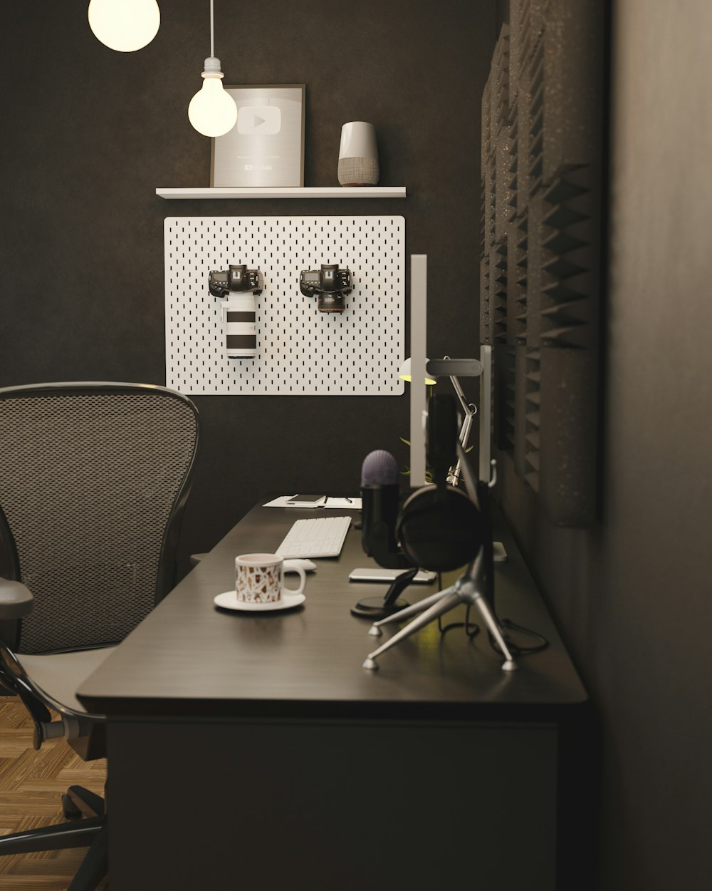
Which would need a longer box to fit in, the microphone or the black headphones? The black headphones.
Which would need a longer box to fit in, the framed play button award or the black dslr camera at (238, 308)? The framed play button award.
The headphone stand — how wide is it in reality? Around 0.16 meters.
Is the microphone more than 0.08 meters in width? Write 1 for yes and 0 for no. 0
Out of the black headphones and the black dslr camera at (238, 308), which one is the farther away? The black dslr camera.
